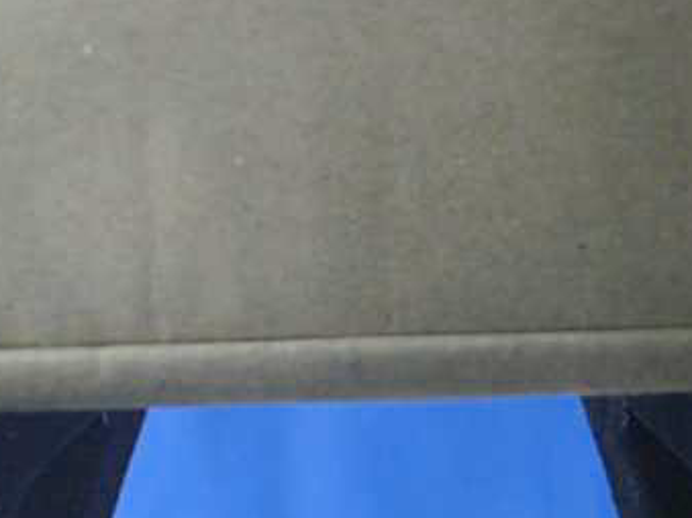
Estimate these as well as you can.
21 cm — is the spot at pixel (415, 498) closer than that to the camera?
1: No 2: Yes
1
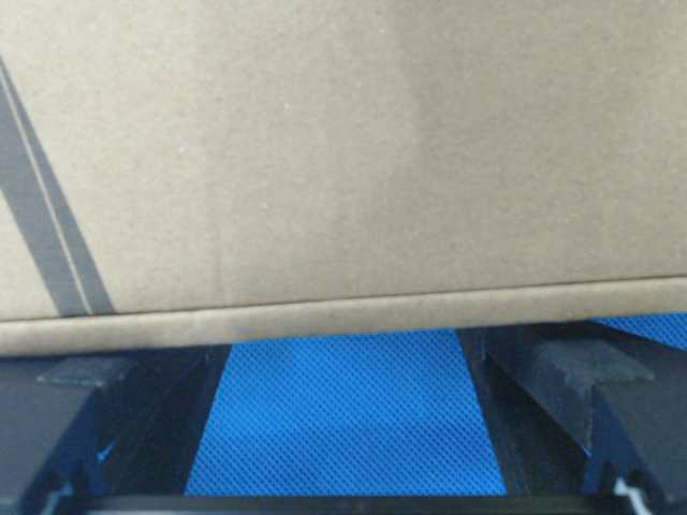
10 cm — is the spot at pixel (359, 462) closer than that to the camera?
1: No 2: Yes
1
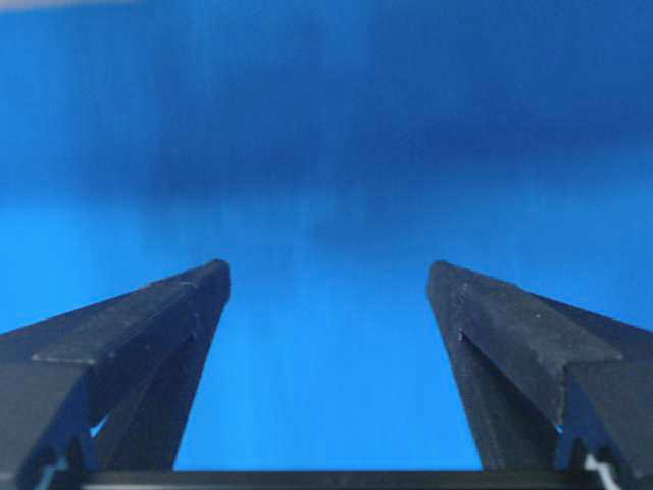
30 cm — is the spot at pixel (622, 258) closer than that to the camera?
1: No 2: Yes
2
